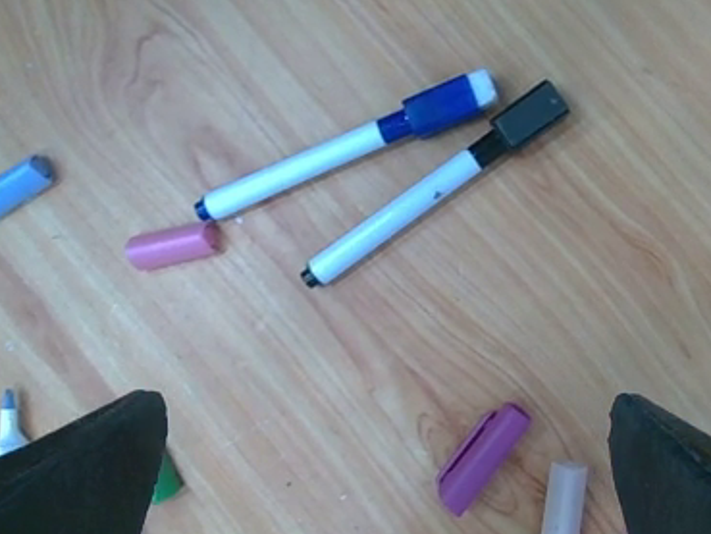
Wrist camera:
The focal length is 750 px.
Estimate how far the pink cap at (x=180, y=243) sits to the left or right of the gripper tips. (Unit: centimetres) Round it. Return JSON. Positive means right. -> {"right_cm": -8}
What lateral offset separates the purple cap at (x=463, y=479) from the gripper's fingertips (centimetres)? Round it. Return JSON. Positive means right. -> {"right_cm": 2}
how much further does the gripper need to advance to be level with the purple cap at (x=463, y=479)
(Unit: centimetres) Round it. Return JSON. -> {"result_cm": 4}
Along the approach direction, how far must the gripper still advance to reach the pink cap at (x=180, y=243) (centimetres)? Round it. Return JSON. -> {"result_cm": 11}
